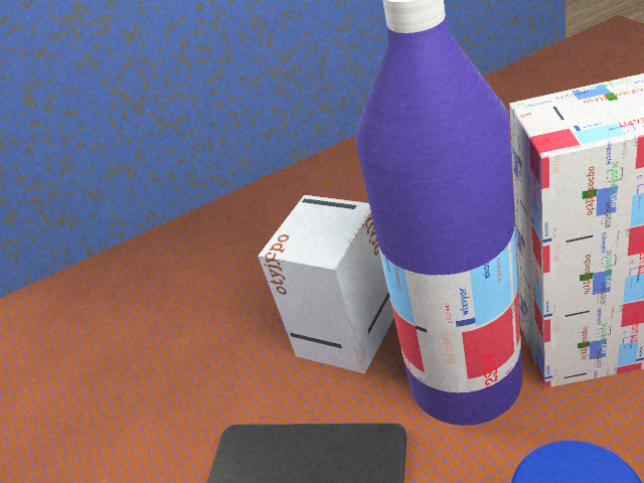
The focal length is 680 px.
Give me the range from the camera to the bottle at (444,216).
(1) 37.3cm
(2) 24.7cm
(1)
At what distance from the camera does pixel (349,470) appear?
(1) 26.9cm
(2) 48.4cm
(2)
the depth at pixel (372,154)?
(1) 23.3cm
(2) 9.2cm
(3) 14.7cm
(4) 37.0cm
(4)
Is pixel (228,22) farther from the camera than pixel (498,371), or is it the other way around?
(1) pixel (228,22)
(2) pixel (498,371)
(1)
